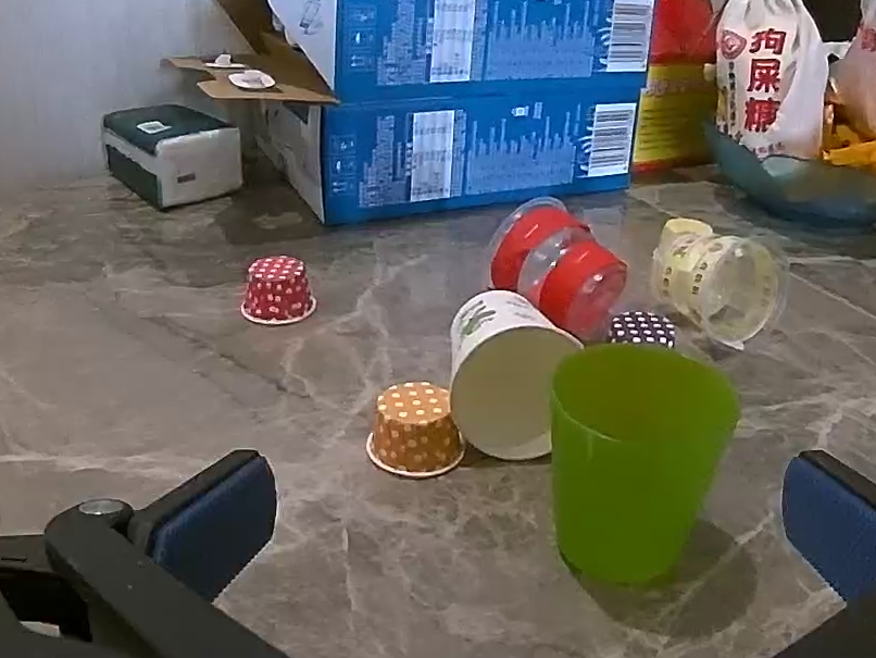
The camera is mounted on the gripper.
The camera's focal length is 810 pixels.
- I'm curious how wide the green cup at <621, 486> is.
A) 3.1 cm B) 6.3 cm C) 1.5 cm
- B
